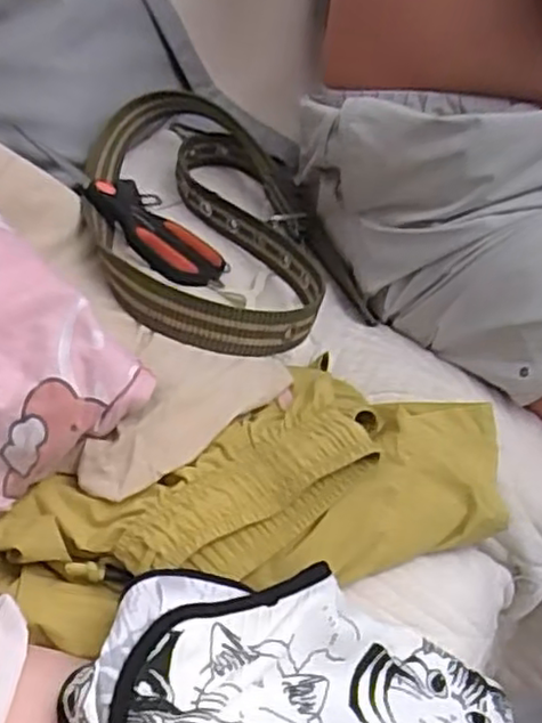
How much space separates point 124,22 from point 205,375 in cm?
39.4

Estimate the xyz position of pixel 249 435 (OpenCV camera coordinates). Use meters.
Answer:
(-0.014, 0.049, 0.498)

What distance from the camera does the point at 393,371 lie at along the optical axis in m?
0.624

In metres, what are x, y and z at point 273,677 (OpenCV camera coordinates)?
(0.001, 0.164, 0.382)

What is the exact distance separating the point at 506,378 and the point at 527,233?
10.6 centimetres

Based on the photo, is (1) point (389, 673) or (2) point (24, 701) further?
(1) point (389, 673)

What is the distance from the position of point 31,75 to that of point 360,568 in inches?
20.38

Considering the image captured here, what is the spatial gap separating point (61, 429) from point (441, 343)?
328 mm

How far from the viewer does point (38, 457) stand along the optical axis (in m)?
0.463

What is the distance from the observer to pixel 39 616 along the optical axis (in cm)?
41.6

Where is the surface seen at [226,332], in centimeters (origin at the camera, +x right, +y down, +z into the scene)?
(-3.1, -1.9, 54.2)

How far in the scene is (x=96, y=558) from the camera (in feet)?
1.468

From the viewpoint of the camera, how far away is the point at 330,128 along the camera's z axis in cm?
62.5

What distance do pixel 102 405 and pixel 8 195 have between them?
24.5cm

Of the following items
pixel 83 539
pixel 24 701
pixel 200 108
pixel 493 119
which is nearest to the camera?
pixel 24 701

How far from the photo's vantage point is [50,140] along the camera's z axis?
708mm

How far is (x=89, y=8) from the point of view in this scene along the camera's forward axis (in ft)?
2.384

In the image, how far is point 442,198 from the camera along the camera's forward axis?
0.598m

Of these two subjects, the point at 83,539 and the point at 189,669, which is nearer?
the point at 189,669

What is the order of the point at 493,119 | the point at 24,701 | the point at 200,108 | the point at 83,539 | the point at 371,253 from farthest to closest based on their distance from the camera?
the point at 200,108, the point at 371,253, the point at 493,119, the point at 83,539, the point at 24,701

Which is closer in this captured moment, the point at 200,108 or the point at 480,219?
the point at 480,219

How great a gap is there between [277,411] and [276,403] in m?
0.010

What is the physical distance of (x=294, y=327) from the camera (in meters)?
0.563
